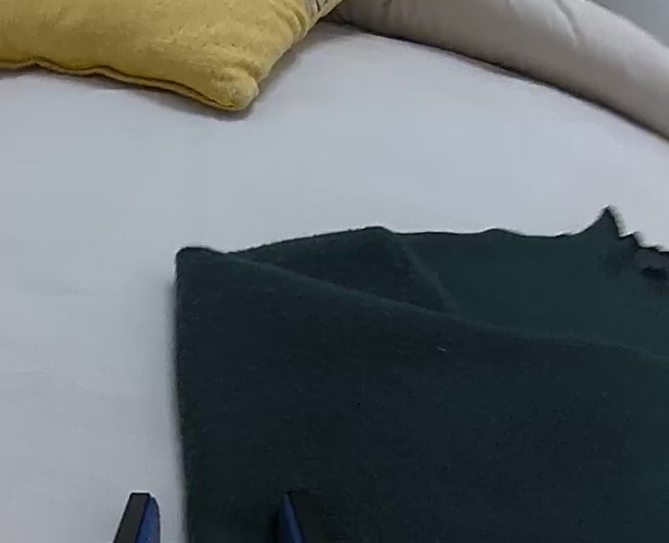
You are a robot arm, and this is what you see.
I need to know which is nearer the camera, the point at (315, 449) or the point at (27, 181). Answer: The point at (315, 449).
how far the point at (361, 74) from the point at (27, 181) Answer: 0.314 meters.
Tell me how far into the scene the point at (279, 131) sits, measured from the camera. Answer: 0.303 meters.
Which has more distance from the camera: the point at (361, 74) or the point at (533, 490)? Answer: The point at (361, 74).
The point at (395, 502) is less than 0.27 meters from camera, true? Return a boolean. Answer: True
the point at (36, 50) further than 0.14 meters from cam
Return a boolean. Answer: True
